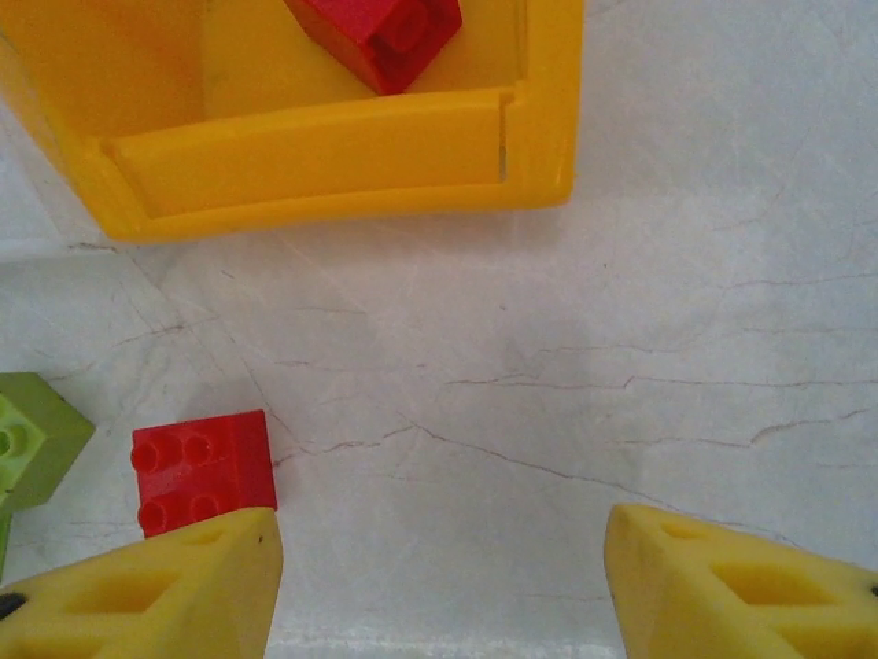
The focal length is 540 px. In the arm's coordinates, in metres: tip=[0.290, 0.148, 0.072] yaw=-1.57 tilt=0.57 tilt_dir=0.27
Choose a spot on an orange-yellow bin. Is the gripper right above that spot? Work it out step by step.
Orange-yellow bin: pixel (233, 154)
Going straight down, the gripper lands at: (476, 474)
Error right in the picture ≈ -0.050 m
Error up in the picture ≈ 0.079 m
Picture right, in the arm's axes = (cos(yaw), sin(yaw)) = (cos(-1.57), sin(-1.57)) = (0.001, -1.000)
Picture up, in the arm's axes = (-sin(yaw), cos(yaw)) = (1.000, 0.001)
Move = error right × picture right + error up × picture up = -0.050 × (0.001, -1.000) + 0.079 × (1.000, 0.001) = (0.079, 0.050) m
New position = tip + move = (0.290, 0.148) + (0.079, 0.050) = (0.369, 0.198) m
Distance to move = √(0.079² + 0.050²) = 0.093 m
Lined up (within 0.02 m)? 0.093 ≥ 0.02, so no
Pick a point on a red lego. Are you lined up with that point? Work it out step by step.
Red lego: pixel (206, 467)
Going straight down, the gripper lands at: (476, 474)
Error right in the picture ≈ -0.071 m
Error up in the picture ≈ 0.003 m
Picture right, in the arm's axes = (cos(yaw), sin(yaw)) = (cos(-1.57), sin(-1.57)) = (0.001, -1.000)
Picture up, in the arm's axes = (-sin(yaw), cos(yaw)) = (1.000, 0.001)
Move = error right × picture right + error up × picture up = -0.071 × (0.001, -1.000) + 0.003 × (1.000, 0.001) = (0.003, 0.071) m
New position = tip + move = (0.290, 0.148) + (0.003, 0.071) = (0.293, 0.219) m
Distance to move = √(0.003² + 0.071²) = 0.071 m
Lined up (within 0.02 m)? 0.071 ≥ 0.02, so no
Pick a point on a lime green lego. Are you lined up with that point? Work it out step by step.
Lime green lego: pixel (44, 433)
Going straight down, the gripper lands at: (476, 474)
Error right in the picture ≈ -0.126 m
Error up in the picture ≈ 0.012 m
Picture right, in the arm's axes = (cos(yaw), sin(yaw)) = (cos(-1.57), sin(-1.57)) = (0.001, -1.000)
Picture up, in the arm's axes = (-sin(yaw), cos(yaw)) = (1.000, 0.001)
Move = error right × picture right + error up × picture up = -0.126 × (0.001, -1.000) + 0.012 × (1.000, 0.001) = (0.012, 0.126) m
New position = tip + move = (0.290, 0.148) + (0.012, 0.126) = (0.302, 0.274) m
Distance to move = √(0.012² + 0.126²) = 0.127 m
Lined up (within 0.02 m)? 0.127 ≥ 0.02, so no
